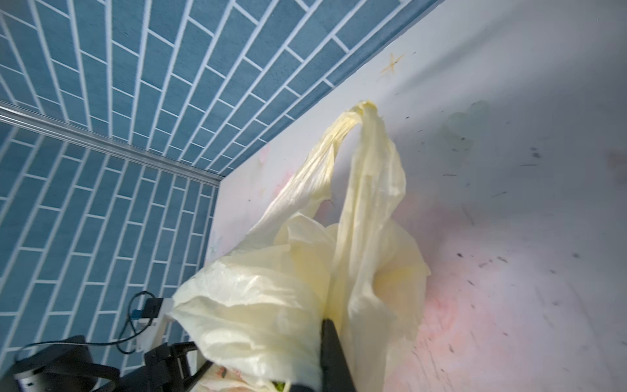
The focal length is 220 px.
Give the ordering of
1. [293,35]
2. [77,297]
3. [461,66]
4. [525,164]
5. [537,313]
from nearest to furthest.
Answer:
[537,313], [525,164], [461,66], [293,35], [77,297]

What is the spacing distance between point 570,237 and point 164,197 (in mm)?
854

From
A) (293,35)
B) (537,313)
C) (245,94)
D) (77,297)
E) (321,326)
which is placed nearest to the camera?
(321,326)

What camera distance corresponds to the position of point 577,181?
0.140 meters

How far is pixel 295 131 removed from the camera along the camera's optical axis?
0.437 meters

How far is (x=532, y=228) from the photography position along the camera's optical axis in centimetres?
15.1

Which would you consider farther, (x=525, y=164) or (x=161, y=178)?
(x=161, y=178)

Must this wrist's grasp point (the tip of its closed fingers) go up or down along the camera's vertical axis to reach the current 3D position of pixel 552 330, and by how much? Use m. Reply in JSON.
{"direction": "down", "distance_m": 0.021}

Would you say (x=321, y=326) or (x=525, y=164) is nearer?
(x=321, y=326)

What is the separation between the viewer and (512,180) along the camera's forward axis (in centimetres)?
16.5

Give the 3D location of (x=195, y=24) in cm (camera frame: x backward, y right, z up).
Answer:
(-32.1, -18.1, 24.6)

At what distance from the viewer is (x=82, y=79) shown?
0.427m

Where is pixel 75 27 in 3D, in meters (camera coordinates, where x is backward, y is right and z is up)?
(-0.336, -0.370, 0.252)

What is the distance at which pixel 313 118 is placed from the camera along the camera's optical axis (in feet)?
1.310

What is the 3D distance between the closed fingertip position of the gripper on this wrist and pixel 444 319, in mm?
135

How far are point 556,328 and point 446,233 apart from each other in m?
0.081

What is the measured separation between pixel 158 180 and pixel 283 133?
1.609 ft

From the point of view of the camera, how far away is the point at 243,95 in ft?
1.461

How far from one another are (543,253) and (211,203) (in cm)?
83.5

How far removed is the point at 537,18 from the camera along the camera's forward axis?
0.179m

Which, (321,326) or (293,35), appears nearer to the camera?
(321,326)

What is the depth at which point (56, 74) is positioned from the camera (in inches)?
16.58

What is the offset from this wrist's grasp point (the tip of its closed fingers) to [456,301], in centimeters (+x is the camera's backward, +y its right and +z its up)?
(-7.9, 10.9, -2.0)

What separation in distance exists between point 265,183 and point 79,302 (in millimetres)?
537

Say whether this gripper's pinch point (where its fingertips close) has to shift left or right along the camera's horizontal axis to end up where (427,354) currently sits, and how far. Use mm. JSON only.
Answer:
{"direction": "right", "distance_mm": 89}

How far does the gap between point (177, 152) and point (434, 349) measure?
0.758 meters

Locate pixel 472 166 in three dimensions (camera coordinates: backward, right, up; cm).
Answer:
(-18.7, 13.1, 3.1)
